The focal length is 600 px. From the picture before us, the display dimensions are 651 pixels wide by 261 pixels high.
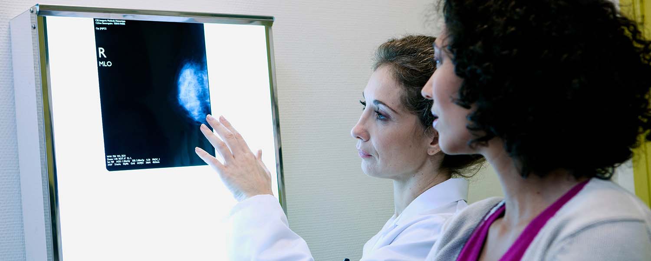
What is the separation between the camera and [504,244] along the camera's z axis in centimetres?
85

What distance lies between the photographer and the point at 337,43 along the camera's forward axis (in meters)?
1.83

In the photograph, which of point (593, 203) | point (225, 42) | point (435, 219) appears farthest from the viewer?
point (225, 42)

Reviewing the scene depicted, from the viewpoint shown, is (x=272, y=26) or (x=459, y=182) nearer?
(x=459, y=182)

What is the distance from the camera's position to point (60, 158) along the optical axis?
48.9 inches

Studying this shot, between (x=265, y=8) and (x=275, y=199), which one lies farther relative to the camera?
(x=265, y=8)

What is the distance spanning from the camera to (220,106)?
1.43 meters

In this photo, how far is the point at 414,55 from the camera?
139cm

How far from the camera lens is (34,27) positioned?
4.10ft

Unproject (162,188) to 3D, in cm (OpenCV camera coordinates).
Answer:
(-37, 13, 136)

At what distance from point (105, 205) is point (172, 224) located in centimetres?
16

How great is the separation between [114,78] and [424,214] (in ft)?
2.41

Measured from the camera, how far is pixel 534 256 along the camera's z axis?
742 millimetres

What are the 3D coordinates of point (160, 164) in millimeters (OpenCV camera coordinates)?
(-373, 77, 1355)

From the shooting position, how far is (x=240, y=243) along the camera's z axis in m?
1.29

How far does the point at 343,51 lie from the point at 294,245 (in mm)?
755

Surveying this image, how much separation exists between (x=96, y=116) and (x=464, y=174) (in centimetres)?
87

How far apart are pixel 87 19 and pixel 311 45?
0.68 m

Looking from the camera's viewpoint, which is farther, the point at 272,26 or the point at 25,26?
the point at 272,26

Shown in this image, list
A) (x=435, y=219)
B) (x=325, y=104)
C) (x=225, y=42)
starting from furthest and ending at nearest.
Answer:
1. (x=325, y=104)
2. (x=225, y=42)
3. (x=435, y=219)

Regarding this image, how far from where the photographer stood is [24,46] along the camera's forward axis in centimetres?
133

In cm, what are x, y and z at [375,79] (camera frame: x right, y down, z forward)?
(12, -12, 142)

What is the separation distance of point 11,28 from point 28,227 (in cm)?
46
